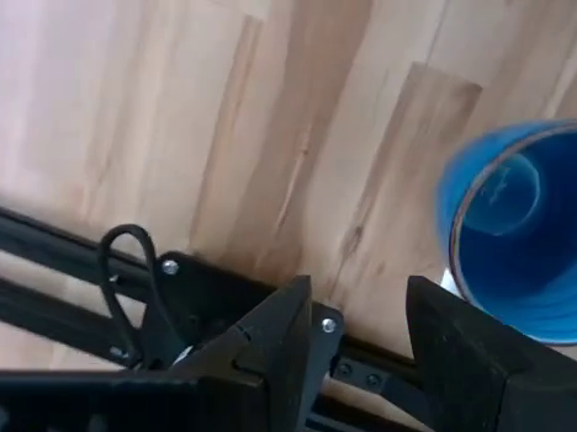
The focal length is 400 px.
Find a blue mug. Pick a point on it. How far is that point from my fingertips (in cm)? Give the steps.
Where the fingertips would meet: at (365, 295), depth ≈ 11.0 cm
Blue mug: at (567, 201), depth ≈ 22.0 cm
Forward = object depth − fingertip depth = 22.0 − 11.0 = 11.0 cm
Right of the fingertips ≈ 12.2 cm
Down from the fingertips ≈ -3.2 cm
Distance = √(forward² + right² + down²) = √(11.0² + 12.2² + (-3.2)²) = 16.7 cm
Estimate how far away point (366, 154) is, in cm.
24.5
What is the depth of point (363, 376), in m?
0.262
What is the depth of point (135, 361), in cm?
26.6
